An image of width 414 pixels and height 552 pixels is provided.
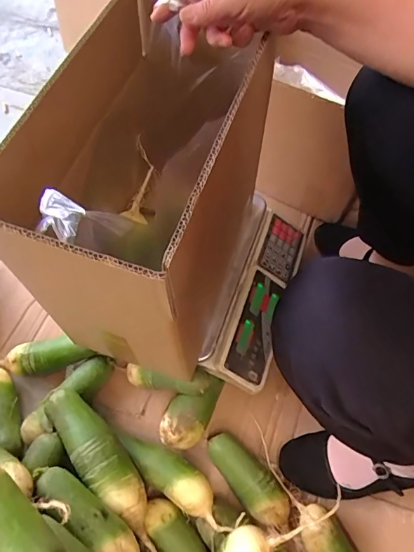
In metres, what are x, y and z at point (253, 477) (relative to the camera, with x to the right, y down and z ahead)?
(0.066, 0.284, 0.588)

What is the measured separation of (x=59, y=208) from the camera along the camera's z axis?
12.55 inches

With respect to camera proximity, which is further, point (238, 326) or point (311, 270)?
point (238, 326)

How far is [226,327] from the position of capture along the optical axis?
2.158ft

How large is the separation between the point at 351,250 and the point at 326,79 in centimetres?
33.5

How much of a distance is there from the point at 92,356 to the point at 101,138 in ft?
1.101

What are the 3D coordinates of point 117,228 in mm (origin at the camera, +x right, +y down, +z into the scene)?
(-79, -42, 364)

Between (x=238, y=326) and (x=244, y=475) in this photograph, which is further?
(x=238, y=326)

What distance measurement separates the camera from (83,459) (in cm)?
54.5

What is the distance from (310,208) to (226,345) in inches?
14.00

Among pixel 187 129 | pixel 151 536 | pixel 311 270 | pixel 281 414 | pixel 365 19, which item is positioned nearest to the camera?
pixel 311 270

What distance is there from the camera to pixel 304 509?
22.96 inches

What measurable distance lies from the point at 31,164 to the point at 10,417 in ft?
1.362

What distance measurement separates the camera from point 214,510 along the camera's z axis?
1.843ft

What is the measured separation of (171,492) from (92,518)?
11.3cm

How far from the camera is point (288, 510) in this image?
58.1cm

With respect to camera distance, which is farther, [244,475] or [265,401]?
[265,401]

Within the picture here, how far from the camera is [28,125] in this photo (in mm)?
370

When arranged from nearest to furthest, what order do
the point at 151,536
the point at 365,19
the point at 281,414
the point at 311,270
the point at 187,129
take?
the point at 311,270
the point at 365,19
the point at 151,536
the point at 187,129
the point at 281,414

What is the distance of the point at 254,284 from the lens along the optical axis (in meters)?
0.704

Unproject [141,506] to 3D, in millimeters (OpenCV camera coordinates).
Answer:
(-86, 300, 538)

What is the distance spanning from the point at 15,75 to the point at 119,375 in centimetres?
103.3

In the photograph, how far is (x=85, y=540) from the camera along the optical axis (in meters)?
0.474
